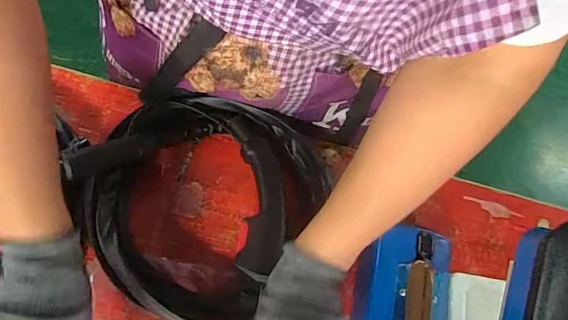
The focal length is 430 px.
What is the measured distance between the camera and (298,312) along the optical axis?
1.105 feet

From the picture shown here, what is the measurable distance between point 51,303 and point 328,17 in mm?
267

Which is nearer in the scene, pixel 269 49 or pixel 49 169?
pixel 49 169

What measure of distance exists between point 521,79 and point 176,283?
1.230 feet

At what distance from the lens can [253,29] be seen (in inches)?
12.60

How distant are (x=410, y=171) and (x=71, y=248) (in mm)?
255

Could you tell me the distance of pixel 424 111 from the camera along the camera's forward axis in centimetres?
30.9

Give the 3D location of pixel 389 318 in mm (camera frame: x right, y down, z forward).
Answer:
(100, 150, 410)

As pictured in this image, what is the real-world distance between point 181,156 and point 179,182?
32 mm

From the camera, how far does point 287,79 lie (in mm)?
411

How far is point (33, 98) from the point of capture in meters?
0.29

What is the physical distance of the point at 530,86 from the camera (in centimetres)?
28.0

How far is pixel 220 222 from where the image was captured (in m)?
0.49

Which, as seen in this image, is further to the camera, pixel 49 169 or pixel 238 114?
pixel 238 114

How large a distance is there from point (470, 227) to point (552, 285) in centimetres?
33.5

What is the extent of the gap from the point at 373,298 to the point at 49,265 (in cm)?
29.4

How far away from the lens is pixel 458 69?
11.77 inches

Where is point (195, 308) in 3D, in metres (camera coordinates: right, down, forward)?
(-0.095, 0.159, 0.456)

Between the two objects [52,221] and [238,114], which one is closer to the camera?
[52,221]

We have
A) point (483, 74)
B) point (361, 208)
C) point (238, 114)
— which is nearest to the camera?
point (483, 74)

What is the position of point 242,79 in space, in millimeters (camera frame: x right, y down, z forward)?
(-40, -78, 411)

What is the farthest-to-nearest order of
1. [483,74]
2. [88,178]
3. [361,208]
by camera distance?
1. [88,178]
2. [361,208]
3. [483,74]

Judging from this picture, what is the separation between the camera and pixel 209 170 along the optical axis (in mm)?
511
